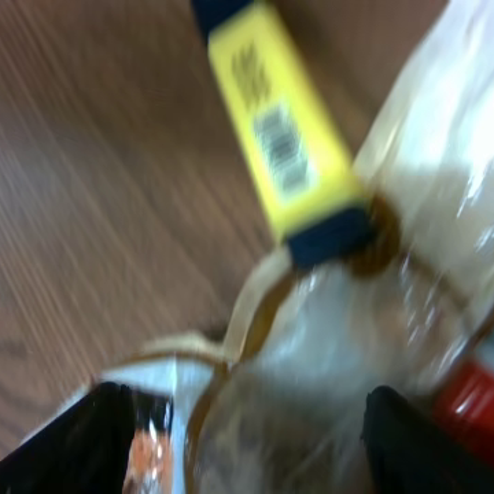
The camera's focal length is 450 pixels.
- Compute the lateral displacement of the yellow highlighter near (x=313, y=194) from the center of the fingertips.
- right: 1.6cm
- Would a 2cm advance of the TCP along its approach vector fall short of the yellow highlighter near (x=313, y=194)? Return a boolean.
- true
